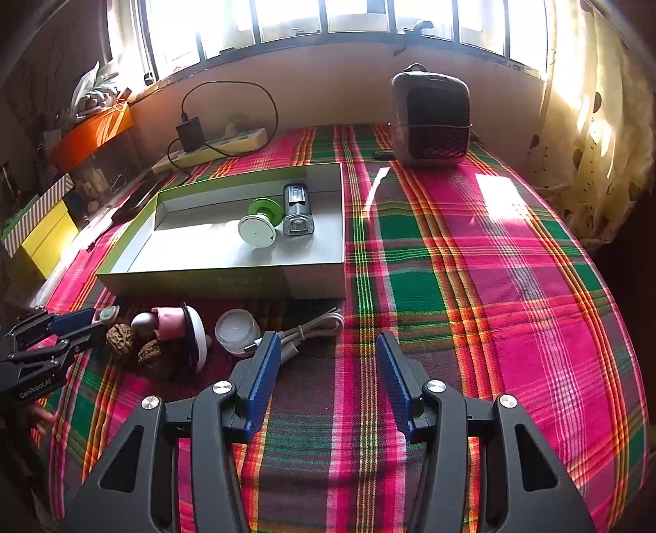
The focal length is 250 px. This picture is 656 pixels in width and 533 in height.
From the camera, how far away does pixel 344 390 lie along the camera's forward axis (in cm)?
13.4

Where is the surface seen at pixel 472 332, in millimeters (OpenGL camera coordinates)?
(98, -38, -146)

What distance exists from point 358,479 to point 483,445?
0.071 m

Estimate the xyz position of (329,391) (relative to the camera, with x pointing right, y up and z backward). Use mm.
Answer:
(2, -67, -134)

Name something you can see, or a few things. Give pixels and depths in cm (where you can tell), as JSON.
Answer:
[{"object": "green-and-white spool", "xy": [258, 226], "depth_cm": 20.1}, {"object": "clear bottle", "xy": [297, 209]}, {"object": "plaid-covered desk", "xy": [471, 267], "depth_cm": 18.3}]

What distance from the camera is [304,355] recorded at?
0.151 metres

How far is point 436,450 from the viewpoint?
4.9 centimetres

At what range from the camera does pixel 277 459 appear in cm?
10.8

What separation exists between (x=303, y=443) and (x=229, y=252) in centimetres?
17.3

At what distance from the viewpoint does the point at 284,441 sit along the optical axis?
11.5cm

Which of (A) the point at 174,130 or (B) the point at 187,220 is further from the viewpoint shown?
(A) the point at 174,130

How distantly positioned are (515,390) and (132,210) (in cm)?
50.7

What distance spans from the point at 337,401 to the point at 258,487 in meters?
0.069

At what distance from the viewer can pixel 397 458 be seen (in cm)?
10.2

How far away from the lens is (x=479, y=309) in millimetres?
156

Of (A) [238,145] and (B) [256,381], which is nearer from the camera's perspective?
(B) [256,381]

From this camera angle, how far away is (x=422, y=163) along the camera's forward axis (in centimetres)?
29.9

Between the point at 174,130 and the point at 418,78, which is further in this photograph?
the point at 174,130
